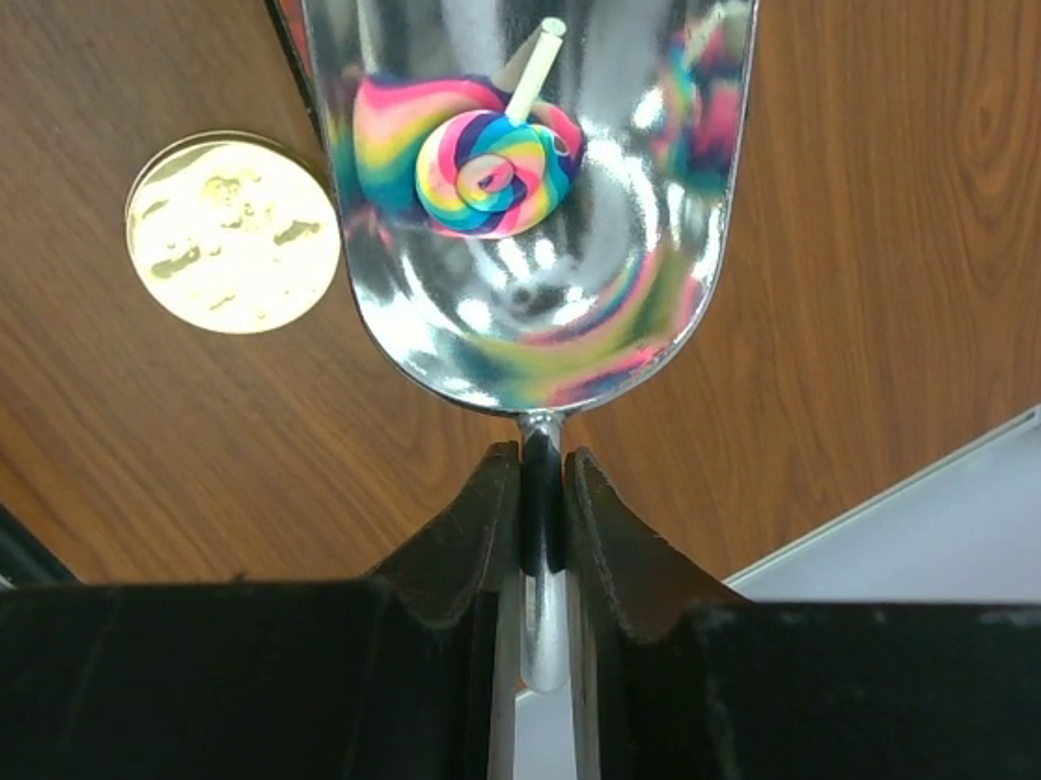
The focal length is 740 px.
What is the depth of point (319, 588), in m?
0.035
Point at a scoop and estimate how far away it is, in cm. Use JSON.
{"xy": [538, 323], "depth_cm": 11.8}
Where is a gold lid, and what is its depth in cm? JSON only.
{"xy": [230, 224], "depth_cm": 29.6}
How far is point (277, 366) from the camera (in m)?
0.341
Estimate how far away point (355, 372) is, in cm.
35.6
